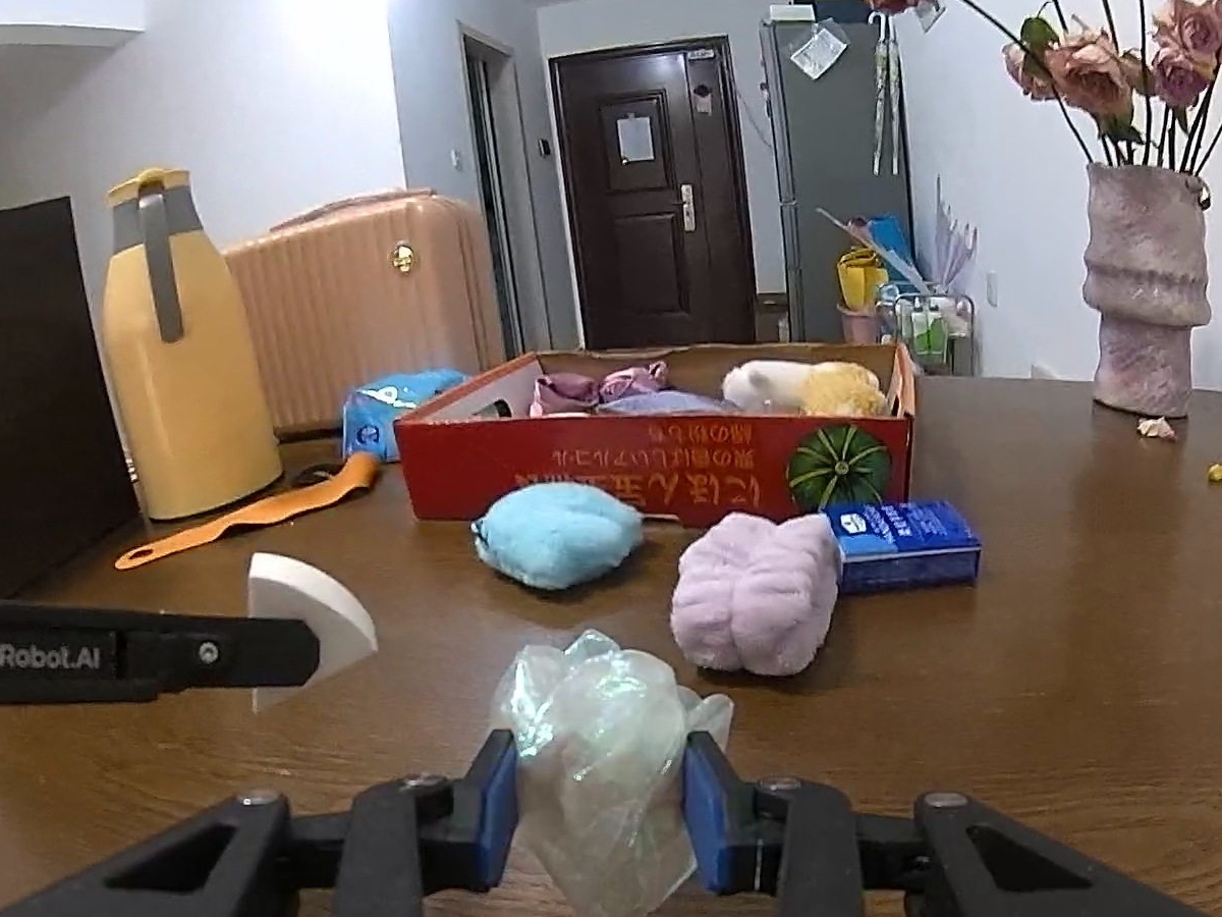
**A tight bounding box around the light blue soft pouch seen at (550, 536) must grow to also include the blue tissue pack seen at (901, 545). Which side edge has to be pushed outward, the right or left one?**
Right.

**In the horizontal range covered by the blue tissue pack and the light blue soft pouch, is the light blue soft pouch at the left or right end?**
Left.

